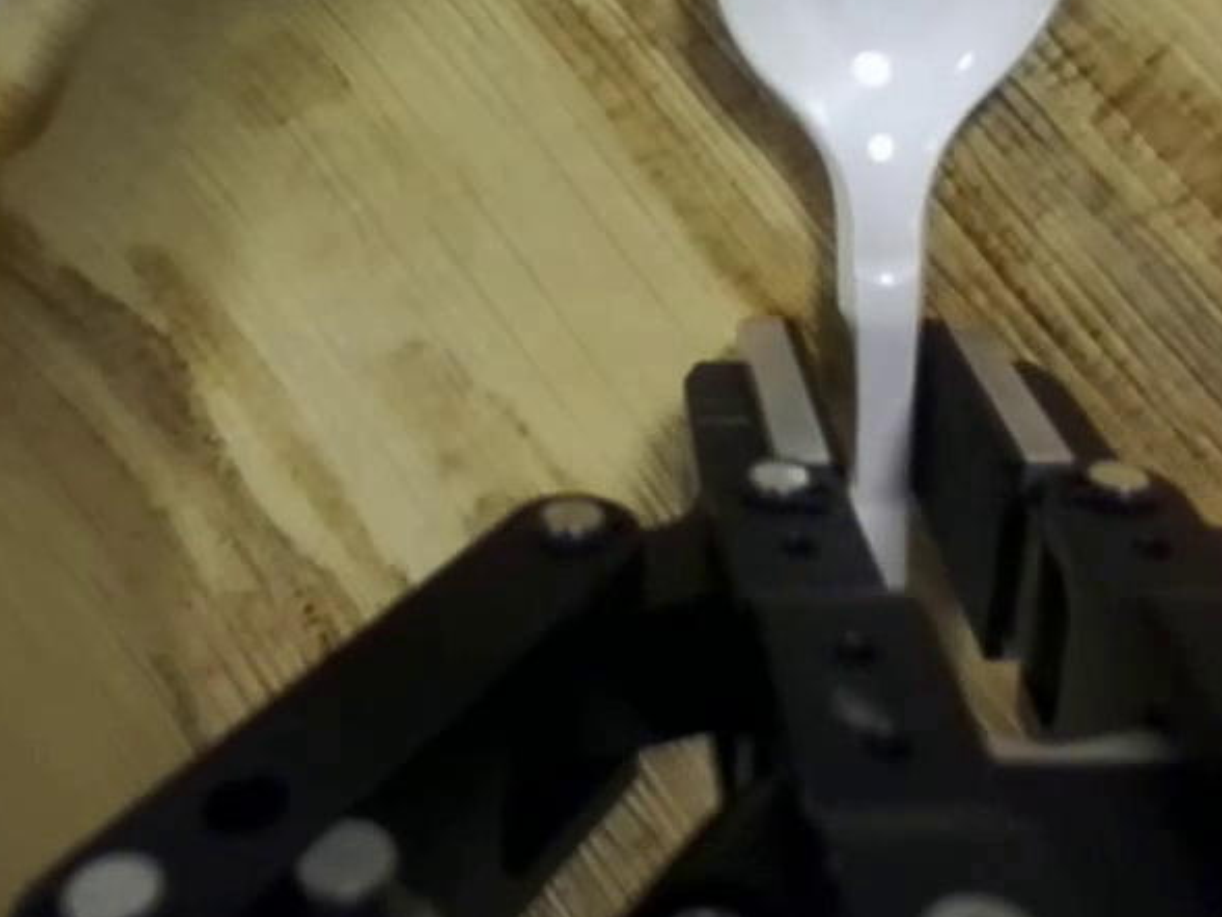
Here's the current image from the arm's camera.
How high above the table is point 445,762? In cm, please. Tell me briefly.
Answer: Its height is 8.4 centimetres.
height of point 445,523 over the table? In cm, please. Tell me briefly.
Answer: Its height is 0.0 centimetres.
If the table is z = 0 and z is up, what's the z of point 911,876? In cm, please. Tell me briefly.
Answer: It's 10.2 centimetres up.
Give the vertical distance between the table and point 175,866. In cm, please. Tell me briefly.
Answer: Its height is 9.8 centimetres.
